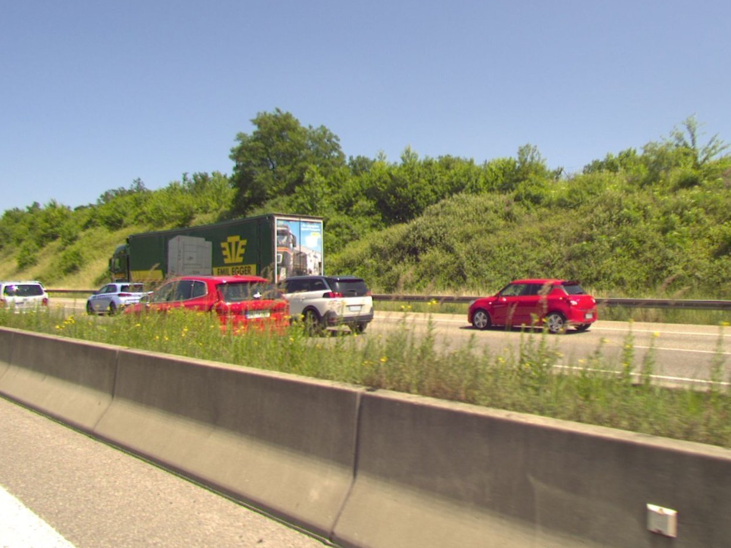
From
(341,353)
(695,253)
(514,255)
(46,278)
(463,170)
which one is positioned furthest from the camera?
(46,278)

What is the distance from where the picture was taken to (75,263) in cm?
7717

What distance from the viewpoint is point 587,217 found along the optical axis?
1178 inches

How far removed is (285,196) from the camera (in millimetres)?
55434

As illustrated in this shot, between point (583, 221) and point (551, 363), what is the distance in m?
21.1

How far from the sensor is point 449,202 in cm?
3836

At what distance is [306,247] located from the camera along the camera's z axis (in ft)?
80.6

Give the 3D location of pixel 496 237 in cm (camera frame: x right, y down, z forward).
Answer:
(730, -195, 3230)

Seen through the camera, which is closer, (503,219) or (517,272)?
(517,272)

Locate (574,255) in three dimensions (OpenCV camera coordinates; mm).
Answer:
(9530, -808, 26225)

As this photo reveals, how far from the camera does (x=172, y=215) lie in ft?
232

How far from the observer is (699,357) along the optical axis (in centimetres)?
1115

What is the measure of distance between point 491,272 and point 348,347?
16.3 m

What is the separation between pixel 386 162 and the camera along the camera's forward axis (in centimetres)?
4686

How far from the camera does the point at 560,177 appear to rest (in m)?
38.9

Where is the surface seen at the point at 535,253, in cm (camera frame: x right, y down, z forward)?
(855, -103, 2915)

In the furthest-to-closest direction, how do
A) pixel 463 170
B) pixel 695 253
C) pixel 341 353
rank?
pixel 463 170
pixel 695 253
pixel 341 353

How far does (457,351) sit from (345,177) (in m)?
40.6

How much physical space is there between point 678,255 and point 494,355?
50.1 ft

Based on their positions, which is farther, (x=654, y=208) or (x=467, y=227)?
(x=467, y=227)

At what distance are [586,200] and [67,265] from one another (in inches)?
2721

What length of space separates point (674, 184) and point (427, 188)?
52.9 ft

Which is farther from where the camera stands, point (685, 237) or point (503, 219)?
point (503, 219)
